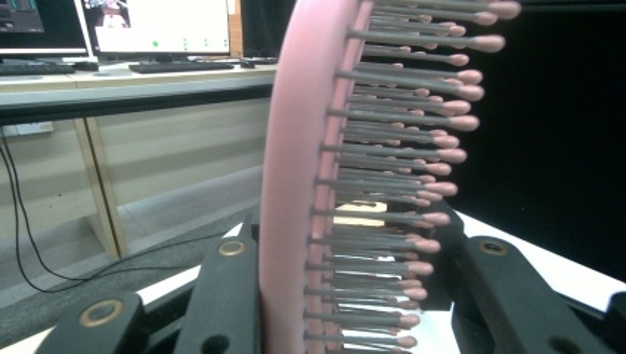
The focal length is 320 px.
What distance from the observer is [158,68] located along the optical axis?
4.258 ft

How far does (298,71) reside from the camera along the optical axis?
0.055 meters

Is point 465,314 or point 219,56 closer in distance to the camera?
point 465,314

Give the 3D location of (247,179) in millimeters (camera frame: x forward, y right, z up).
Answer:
(1929, -398, -13)

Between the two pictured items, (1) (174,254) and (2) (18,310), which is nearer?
(2) (18,310)

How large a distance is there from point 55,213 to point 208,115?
0.671 meters

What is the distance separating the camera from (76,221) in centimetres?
149.3

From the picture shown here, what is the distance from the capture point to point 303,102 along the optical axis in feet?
0.181

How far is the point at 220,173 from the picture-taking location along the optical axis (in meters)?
1.572

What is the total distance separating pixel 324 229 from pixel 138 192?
1451mm

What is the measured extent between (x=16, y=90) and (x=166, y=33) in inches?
26.64

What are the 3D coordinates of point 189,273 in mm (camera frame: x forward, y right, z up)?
(330, -128, -100)

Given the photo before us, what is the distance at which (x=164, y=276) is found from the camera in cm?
129.2

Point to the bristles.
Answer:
(399, 185)

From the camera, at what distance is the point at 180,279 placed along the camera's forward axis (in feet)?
1.047

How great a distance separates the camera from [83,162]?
3.733 ft

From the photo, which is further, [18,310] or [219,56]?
[219,56]

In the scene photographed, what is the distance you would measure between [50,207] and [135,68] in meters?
0.611
